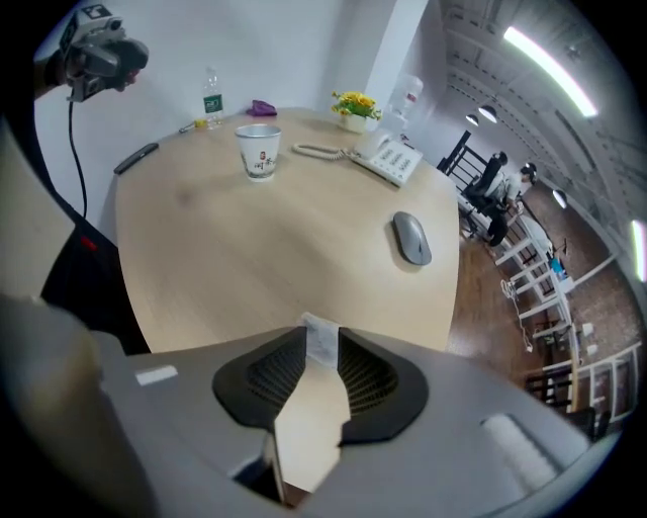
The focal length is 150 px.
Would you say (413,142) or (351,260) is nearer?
(351,260)

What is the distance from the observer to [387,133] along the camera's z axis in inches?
14.69

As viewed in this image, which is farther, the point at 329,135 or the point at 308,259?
the point at 329,135

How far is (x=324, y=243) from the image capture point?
0.678ft

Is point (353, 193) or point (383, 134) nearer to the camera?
point (353, 193)

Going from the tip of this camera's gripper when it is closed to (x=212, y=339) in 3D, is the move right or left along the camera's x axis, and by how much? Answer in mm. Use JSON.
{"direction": "left", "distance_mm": 102}

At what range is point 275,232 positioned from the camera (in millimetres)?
200

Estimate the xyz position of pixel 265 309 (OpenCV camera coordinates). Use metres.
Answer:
(-0.061, 0.055, 0.147)

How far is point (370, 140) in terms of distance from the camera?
13.76 inches

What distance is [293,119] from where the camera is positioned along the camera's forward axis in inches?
20.88

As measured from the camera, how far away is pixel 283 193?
24.6 centimetres

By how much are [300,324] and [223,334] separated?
0.255 feet

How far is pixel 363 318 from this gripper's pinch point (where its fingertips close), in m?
0.08

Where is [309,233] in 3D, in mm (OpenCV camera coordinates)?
(-20, -32, 211)

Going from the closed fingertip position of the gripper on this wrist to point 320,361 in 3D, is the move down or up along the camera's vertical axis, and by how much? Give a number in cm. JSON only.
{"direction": "down", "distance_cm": 5.4}

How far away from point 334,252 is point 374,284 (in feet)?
0.22

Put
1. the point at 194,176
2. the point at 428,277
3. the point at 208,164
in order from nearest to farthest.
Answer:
the point at 428,277, the point at 194,176, the point at 208,164

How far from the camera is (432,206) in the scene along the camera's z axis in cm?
34.1

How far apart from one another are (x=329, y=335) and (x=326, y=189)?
0.24 meters

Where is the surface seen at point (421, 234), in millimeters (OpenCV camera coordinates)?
(163, -37, 231)

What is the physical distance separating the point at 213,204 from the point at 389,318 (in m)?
0.30

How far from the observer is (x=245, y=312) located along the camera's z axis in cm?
14.1

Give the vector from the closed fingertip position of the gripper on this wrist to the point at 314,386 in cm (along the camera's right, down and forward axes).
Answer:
(-0.2, 6.9, 1.0)

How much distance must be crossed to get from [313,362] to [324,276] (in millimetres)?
94

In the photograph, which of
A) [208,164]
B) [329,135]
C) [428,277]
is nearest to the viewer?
[428,277]

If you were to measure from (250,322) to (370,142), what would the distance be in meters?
0.47

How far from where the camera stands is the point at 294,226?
213 millimetres
